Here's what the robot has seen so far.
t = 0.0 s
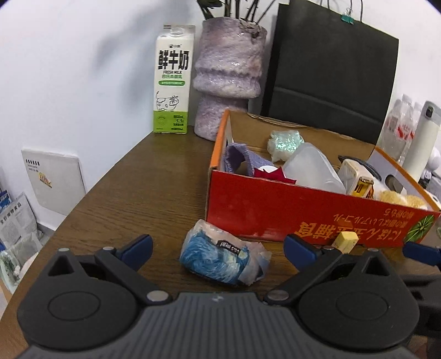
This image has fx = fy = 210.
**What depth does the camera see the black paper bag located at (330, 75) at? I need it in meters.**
0.307m

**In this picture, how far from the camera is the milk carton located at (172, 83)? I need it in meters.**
0.361m

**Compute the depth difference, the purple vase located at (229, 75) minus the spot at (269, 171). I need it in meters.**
0.079m

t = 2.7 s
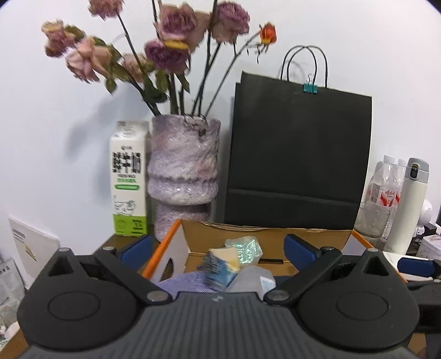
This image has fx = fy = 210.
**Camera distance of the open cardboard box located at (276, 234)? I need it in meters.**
0.339m

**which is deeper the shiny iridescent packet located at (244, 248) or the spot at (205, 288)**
the shiny iridescent packet located at (244, 248)

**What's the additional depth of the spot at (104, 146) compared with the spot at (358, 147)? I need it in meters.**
0.165m

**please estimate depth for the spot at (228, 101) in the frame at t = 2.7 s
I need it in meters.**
0.416m

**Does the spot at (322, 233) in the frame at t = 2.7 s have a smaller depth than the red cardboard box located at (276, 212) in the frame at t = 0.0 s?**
no

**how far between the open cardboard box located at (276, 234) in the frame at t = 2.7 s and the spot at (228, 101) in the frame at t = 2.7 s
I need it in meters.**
0.284m

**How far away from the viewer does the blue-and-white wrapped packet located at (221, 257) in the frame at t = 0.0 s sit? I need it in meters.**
0.155m

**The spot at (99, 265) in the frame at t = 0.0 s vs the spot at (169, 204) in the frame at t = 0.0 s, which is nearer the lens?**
the spot at (99, 265) in the frame at t = 0.0 s

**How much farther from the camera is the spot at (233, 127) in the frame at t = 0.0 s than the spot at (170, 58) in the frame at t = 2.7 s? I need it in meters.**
0.138m

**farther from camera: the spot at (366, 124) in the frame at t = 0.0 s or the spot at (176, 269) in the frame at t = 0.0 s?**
the spot at (366, 124) in the frame at t = 0.0 s

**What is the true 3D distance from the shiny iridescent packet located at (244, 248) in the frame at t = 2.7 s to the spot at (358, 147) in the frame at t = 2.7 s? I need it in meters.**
0.264m

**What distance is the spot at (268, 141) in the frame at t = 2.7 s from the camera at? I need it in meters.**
0.329m

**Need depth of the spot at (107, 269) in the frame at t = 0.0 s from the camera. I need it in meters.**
0.073m

